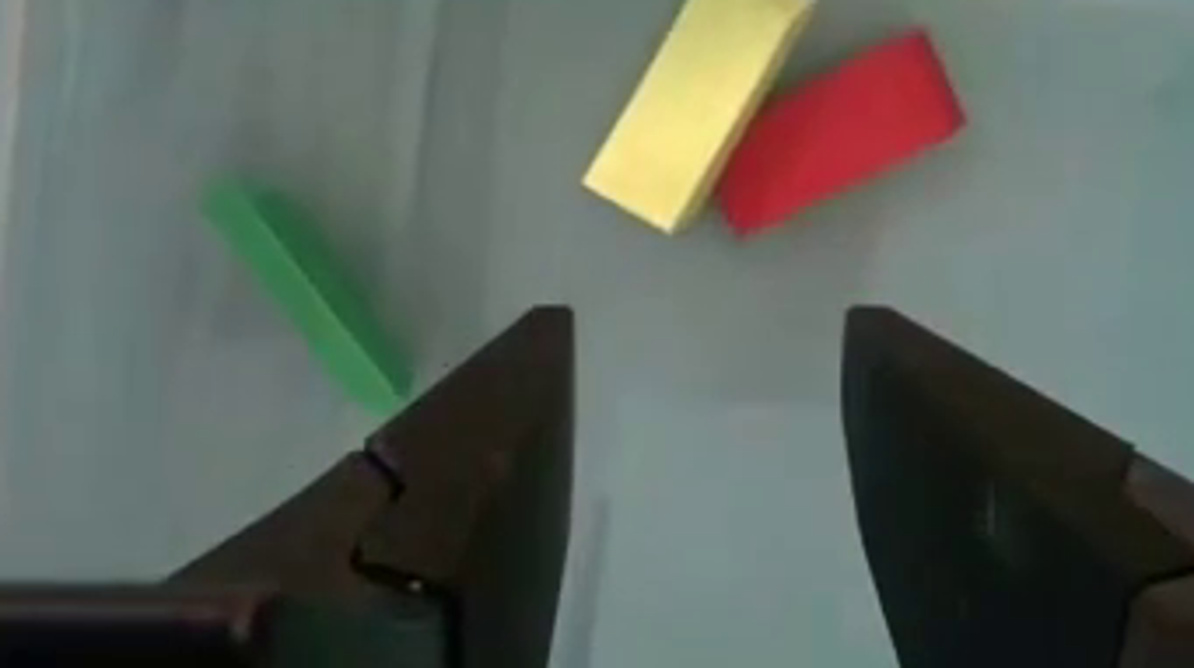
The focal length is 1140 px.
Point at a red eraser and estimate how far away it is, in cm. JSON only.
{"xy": [835, 127], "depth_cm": 21.3}
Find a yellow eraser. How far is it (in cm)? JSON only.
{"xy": [698, 92], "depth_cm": 20.3}
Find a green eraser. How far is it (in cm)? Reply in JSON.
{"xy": [306, 288], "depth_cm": 19.1}
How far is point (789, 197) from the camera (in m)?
0.212
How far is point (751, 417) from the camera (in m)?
0.220
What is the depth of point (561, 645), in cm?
21.8
